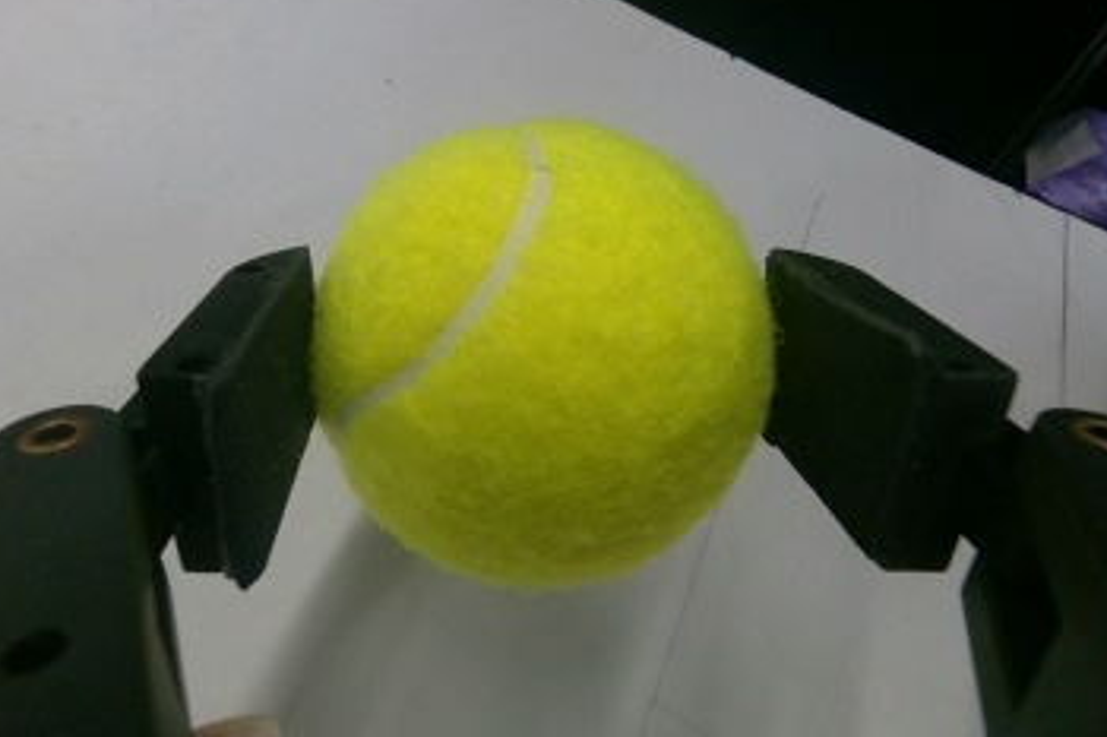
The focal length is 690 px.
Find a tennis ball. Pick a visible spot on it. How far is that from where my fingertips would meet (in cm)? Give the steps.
Where the fingertips would meet: at (523, 327), depth ≈ 10.8 cm
Tennis ball: at (542, 346), depth ≈ 8.2 cm
Forward = object depth − fingertip depth = 8.2 − 10.8 = -2.6 cm
Right of the fingertips ≈ 0.1 cm
Down from the fingertips ≈ 0.3 cm
Straight-line distance = √(forward² + right² + down²) = √((-2.6)² + 0.1² + 0.3²) = 2.6 cm
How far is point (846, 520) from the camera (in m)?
0.090
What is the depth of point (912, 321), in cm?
8.2
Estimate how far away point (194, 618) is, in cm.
13.6
